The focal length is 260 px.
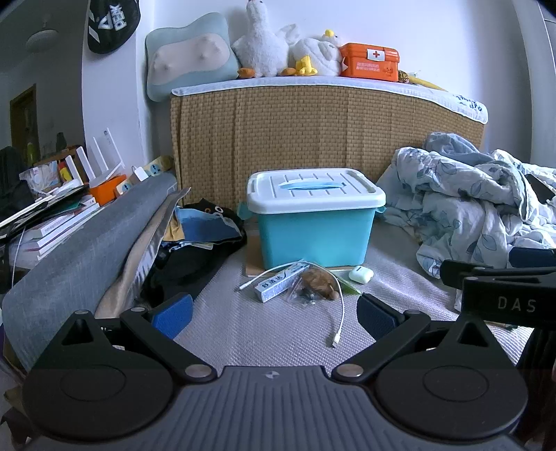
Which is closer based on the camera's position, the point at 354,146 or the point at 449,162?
the point at 449,162

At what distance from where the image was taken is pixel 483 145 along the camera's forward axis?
0.73 meters

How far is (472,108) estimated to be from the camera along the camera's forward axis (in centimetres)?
67.8

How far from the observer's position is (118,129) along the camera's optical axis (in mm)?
697

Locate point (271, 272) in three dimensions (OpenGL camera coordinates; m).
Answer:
(-0.006, -0.079, -0.515)

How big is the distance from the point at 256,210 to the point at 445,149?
526 mm

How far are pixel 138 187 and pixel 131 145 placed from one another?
25.5cm

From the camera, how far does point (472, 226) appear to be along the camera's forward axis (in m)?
0.42

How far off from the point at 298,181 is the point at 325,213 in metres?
0.11

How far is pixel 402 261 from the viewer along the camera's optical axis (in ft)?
1.76

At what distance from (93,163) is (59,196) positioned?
298mm

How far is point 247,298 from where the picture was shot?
17.91 inches

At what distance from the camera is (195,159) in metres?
0.73

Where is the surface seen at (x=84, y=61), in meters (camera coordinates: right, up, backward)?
(-0.683, 0.612, -0.580)

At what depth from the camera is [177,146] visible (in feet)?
2.34

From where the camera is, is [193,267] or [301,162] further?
[301,162]

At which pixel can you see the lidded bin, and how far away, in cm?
(315, 222), 46.6 cm
